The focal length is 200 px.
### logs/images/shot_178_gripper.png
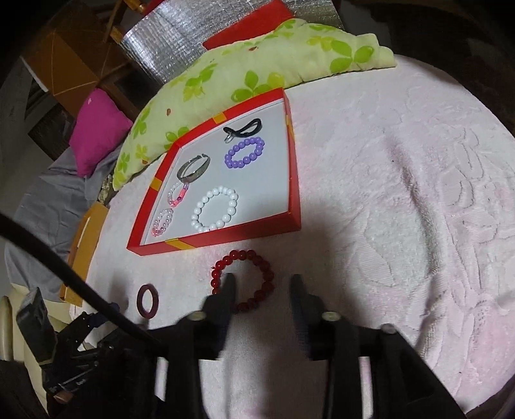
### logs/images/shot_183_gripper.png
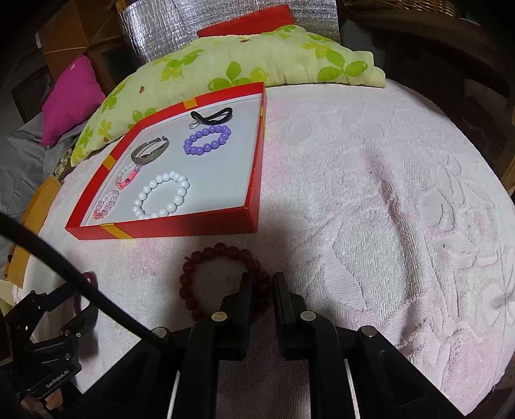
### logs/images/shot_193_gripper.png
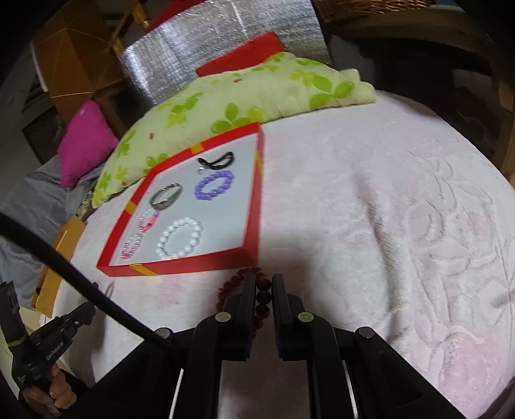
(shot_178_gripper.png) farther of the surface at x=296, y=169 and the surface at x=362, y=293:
The surface at x=296, y=169.
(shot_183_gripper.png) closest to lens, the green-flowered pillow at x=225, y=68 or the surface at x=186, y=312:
The surface at x=186, y=312.
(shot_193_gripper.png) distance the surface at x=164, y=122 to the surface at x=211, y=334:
0.51 metres.
